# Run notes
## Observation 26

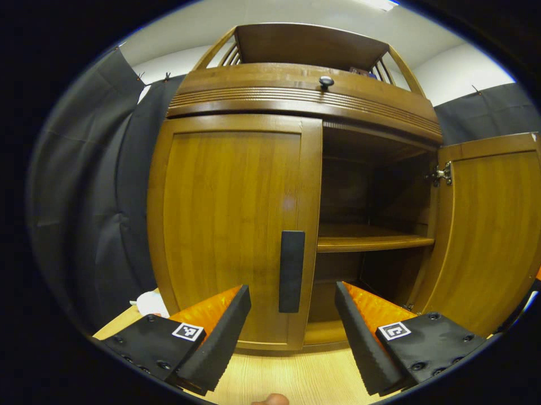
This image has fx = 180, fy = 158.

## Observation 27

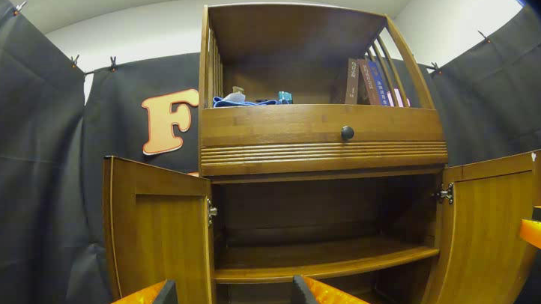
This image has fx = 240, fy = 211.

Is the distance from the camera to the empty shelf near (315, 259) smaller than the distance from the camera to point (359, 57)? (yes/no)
Yes
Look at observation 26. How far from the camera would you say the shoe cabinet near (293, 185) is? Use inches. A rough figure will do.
Looks like 10 in.
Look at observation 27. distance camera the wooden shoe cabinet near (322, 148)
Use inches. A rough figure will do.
17 in.
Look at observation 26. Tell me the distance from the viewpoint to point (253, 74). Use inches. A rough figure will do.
That's 10 in.
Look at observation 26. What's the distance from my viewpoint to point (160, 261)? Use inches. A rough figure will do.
The depth is 10 in.
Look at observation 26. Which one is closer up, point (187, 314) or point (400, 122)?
That's point (187, 314).
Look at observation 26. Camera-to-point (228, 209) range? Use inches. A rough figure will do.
About 10 in.
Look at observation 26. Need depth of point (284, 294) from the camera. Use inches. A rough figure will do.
The depth is 9 in.
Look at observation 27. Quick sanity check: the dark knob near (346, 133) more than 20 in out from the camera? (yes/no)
No
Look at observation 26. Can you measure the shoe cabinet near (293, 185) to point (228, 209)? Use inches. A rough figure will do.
Close to 4 in.
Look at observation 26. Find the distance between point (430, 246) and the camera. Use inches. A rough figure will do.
Roughly 10 in from the viewpoint.
